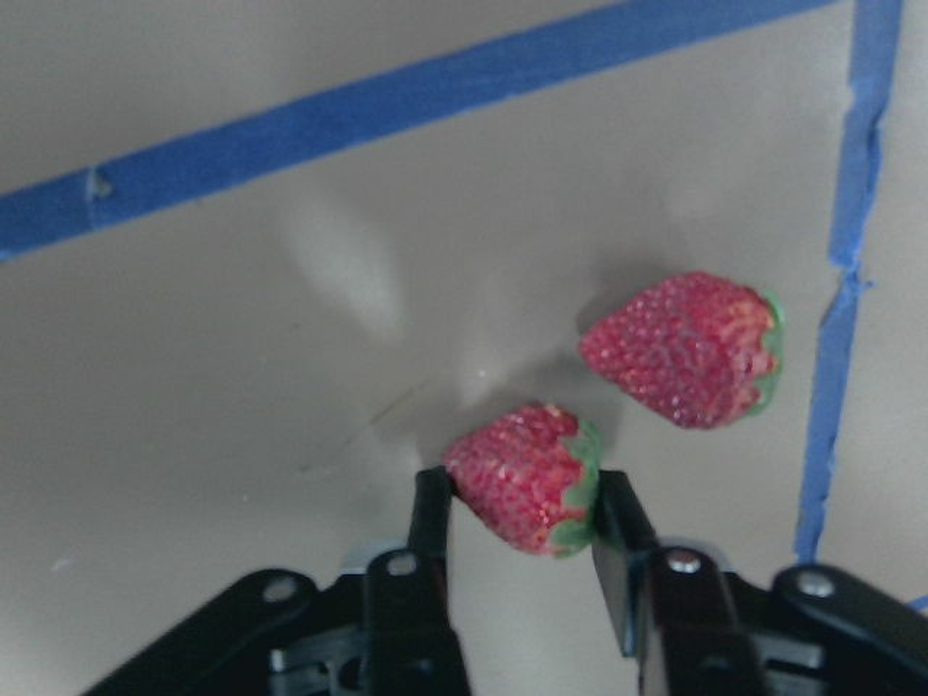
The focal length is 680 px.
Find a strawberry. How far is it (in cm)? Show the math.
Pixel: (693, 347)
Edges: (629, 303), (772, 392)
Apparent size = sqrt((772 - 629)^2 + (392 - 303)^2) = 168 px
Real size: about 3.2 cm
Depth = focal length * real size / apparent size = 680 * 3.2 / 168 = 13.0 cm
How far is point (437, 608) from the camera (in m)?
0.097
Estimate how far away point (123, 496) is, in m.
0.142
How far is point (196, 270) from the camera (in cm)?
11.8
